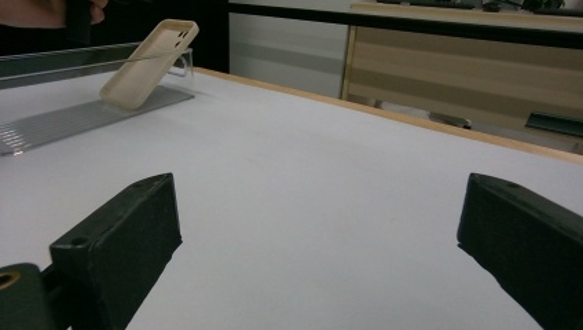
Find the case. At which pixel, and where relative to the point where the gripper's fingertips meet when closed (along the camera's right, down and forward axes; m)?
[147, 65], offset (-0.204, -0.143, 0.294)

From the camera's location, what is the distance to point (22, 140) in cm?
31.6

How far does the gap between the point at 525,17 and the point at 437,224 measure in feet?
4.15

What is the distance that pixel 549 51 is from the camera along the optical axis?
3.564 feet

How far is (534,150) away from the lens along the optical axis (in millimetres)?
415

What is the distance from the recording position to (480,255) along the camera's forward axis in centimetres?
8.7

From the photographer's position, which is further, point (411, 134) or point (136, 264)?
point (411, 134)

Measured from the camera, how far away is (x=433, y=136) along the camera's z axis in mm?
388

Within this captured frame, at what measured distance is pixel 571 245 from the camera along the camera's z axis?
6.2 cm

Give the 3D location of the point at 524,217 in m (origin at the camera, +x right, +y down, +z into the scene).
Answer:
(0.057, 0.013, 0.072)

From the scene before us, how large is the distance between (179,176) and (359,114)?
0.28 metres

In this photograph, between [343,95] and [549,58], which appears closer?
[549,58]

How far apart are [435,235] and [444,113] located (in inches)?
52.73

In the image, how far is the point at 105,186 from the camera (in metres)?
0.26

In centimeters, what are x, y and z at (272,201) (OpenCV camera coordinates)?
(-1.5, 3.1, 25.5)

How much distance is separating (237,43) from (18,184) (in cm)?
169.8

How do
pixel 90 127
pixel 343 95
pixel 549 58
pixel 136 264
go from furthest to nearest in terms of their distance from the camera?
pixel 343 95, pixel 549 58, pixel 90 127, pixel 136 264

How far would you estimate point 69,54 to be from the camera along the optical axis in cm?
38.8
